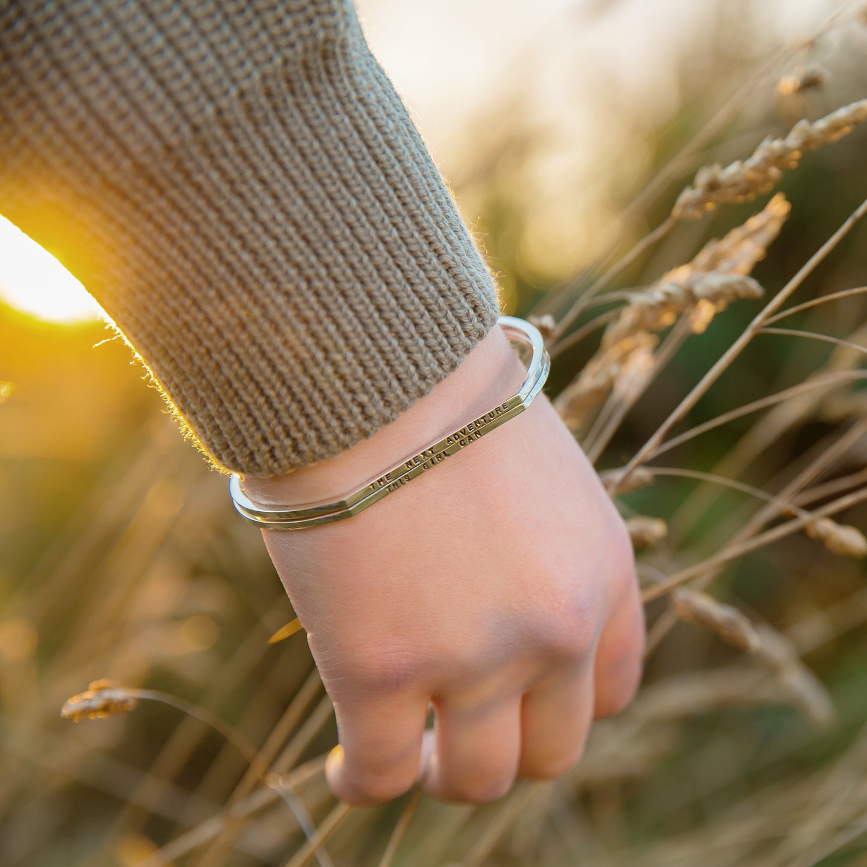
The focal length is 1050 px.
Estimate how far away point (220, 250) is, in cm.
18.0
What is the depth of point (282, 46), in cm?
17.3
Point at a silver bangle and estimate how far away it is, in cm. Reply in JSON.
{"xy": [411, 462], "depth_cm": 19.0}
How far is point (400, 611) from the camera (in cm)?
19.2
